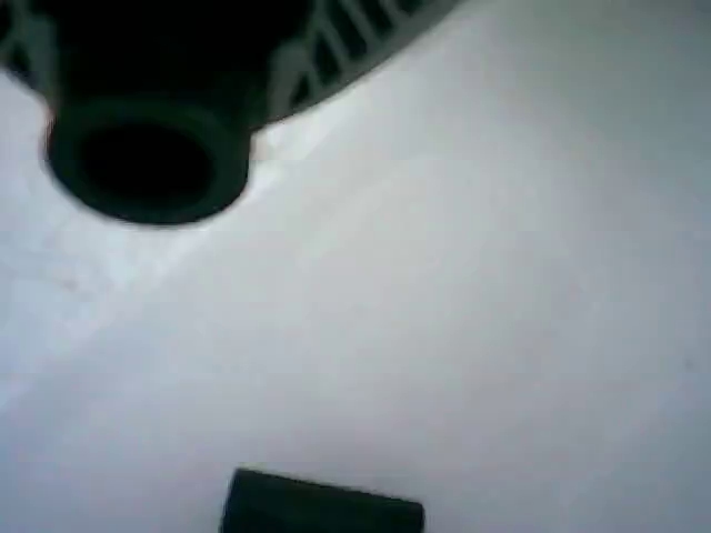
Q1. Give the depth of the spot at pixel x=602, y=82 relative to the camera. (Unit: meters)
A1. 0.240m

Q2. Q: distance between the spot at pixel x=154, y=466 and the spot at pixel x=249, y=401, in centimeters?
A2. 5.8cm

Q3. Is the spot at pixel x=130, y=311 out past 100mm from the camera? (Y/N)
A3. Y

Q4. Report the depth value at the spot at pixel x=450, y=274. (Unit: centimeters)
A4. 25.1cm

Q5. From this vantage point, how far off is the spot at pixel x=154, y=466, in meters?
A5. 0.254m

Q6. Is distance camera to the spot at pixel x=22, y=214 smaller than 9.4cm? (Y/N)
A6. N

